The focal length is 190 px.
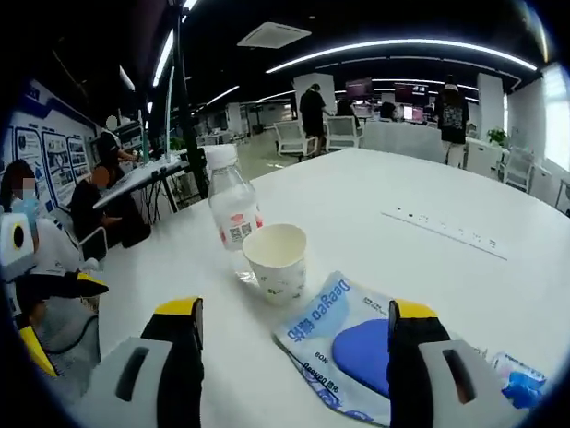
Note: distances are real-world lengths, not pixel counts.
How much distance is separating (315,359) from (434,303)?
6.19 inches

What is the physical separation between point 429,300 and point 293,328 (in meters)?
0.168

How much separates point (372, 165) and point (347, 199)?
32.2 centimetres

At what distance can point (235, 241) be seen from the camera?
8.44 inches

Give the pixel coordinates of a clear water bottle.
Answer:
(232,212)

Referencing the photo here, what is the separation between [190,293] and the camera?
0.243m

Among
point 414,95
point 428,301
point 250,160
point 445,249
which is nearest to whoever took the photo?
point 428,301

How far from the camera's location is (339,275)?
209 mm

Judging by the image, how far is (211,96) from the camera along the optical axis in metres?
4.366

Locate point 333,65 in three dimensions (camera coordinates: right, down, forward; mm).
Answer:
(1301, -4242, 4179)

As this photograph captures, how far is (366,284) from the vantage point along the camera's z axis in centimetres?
22.0

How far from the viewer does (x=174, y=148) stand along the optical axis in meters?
2.376

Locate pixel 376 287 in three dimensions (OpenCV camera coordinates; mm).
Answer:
(115, 92, 212)

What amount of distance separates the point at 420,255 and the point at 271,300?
228mm

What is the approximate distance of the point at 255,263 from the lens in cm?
17.7

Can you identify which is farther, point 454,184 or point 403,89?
point 403,89

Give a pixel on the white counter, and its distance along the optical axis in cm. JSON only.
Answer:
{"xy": [433, 205], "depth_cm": 35.7}

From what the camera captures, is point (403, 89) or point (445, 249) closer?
point (445, 249)

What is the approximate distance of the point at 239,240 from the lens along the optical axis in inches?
8.46
